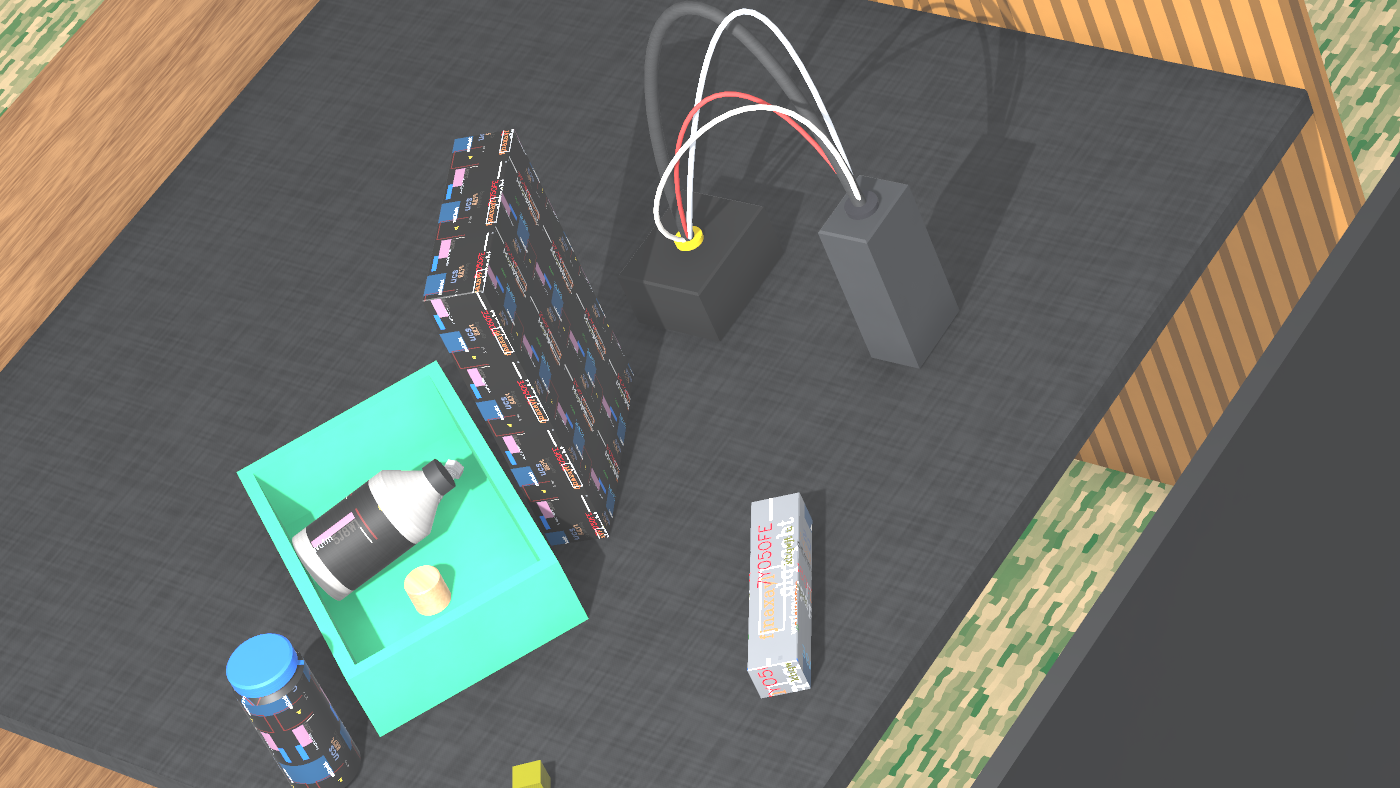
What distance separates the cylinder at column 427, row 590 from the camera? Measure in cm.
The estimated depth of the cylinder at column 427, row 590 from the camera is 368 cm.
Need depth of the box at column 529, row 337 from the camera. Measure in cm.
Measured from the camera, the box at column 529, row 337 is 358 cm away.
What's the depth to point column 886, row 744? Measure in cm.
The depth at point column 886, row 744 is 431 cm.
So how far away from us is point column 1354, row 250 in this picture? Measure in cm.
The depth at point column 1354, row 250 is 348 cm.
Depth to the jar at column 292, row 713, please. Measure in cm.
Seen from the camera, the jar at column 292, row 713 lies at a depth of 352 cm.
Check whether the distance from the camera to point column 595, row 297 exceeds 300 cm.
yes
